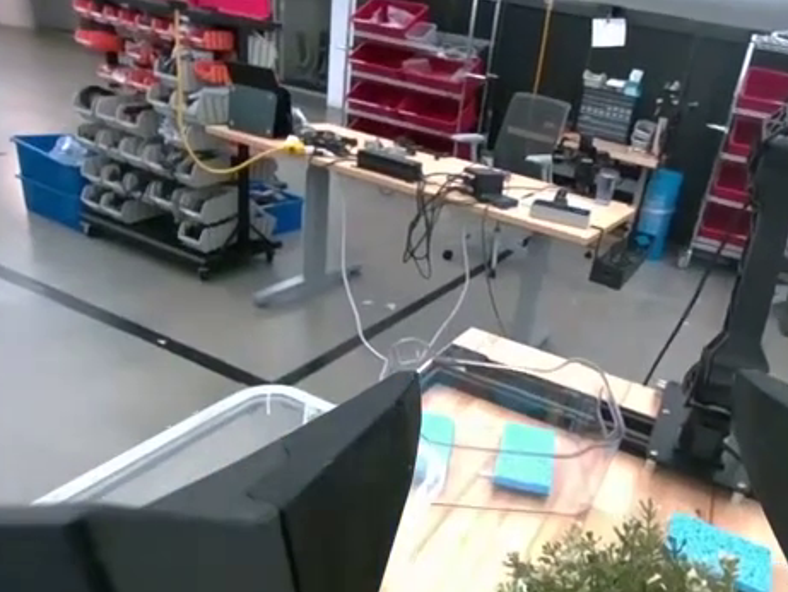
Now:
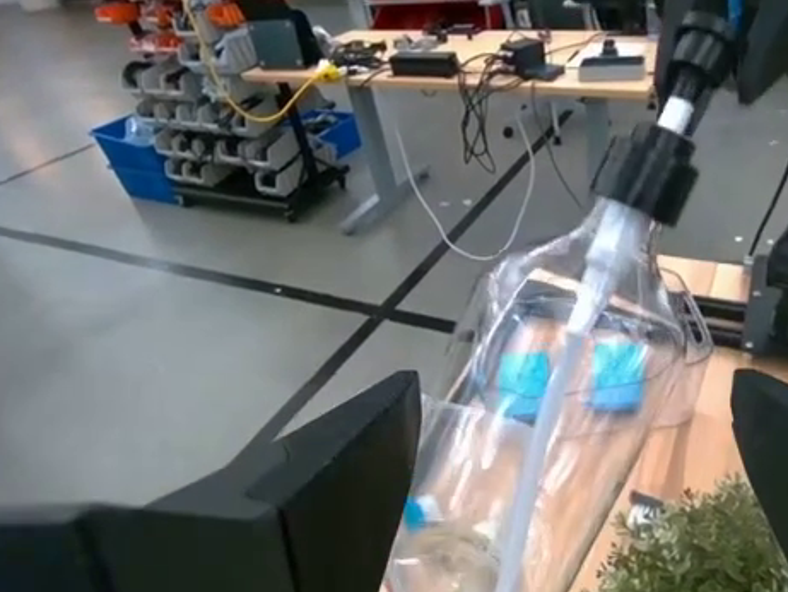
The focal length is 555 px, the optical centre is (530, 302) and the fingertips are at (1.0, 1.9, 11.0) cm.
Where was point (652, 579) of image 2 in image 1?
out of view
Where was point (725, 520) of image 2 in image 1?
[631, 551]
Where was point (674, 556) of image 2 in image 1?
[573, 576]
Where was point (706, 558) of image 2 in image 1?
[606, 581]
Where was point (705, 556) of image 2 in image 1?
[605, 579]
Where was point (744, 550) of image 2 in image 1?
[646, 576]
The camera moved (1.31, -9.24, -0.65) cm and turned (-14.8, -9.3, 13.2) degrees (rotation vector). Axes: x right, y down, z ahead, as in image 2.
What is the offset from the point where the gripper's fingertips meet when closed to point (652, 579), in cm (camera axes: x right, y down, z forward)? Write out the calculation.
In image 1: out of view, so can't triangulate
Estimated depth ≈ 31.6 cm
Right of the camera = (x − centre x) × depth ÷ focal length = (652 − 530) × 31.6 ÷ 555 = 6.9 cm
Down from the camera = (y − centre y) × depth ÷ focal length = (579 − 302) × 31.6 ÷ 555 = 15.8 cm
Offset = (right, down, depth) − fingertips = (6.9, 15.8, 31.6) − (1.0, 1.9, 11.0) = (5.9, 13.9, 20.6) cm
Between the fingers? no
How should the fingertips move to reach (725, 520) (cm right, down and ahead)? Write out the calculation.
In image 1: (631, 551)
Lens distortion: small
Corrected for the turn = (631, 551) rotated by (14.8, 9.3, -13.2) degrees = (754, 364)
Disparity in y = 364 − 520 = -156 px
Pixels from centre = 364 − 302 = 62 px
Depth = (focal length × move down − pixels from centre × move ahead) ÷ disparity = (555 × (-9.24) − 62 × (-0.65)) ÷ (-156) = (-5128.2 − (-40.3)) ÷ (-156) = -5087.9 ÷ (-156) = 32.6 cm
Right of the camera = (x − centre x) × depth ÷ focal length = (725 − 530) × 32.6 ÷ 555 = 11.5 cm
Down from the camera = (y − centre y) × depth ÷ focal length = (520 − 302) × 32.6 ÷ 555 = 12.8 cm
Offset = (right, down, depth) − fingertips = (11.5, 12.8, 32.6) − (1.0, 1.9, 11.0) = (10.5, 10.9, 21.6) cm
Between the fingers? no
